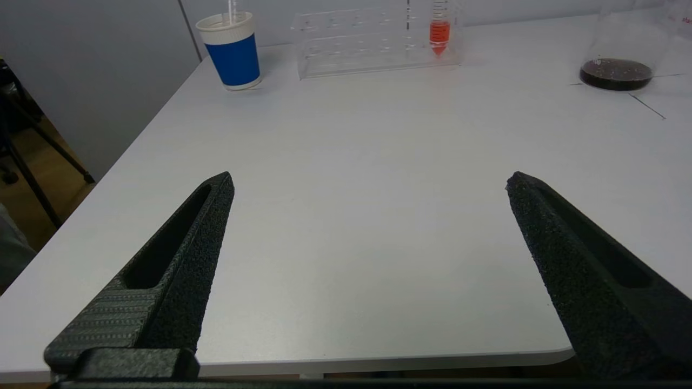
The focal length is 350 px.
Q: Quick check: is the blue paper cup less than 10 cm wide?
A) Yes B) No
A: A) Yes
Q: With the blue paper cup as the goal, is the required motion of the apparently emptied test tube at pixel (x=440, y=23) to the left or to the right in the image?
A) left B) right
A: A) left
